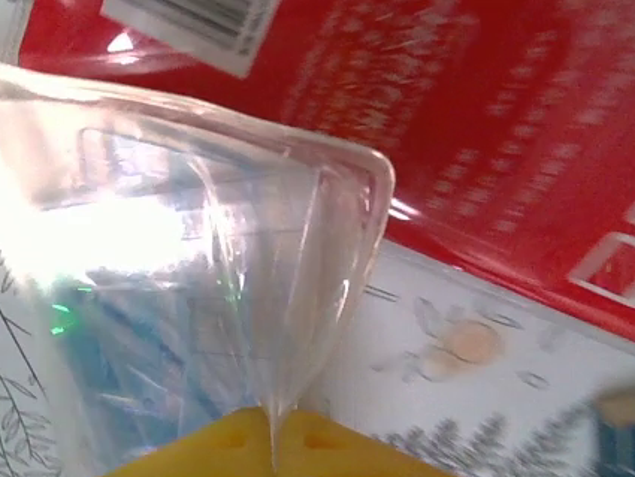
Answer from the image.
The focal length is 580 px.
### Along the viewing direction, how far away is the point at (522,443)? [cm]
15.4 cm

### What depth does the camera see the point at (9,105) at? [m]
0.104 m

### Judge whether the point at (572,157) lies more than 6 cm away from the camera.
Yes

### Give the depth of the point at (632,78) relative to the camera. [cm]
10.1 cm

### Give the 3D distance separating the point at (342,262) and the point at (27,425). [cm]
9.4 cm

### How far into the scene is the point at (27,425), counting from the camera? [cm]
14.5 cm

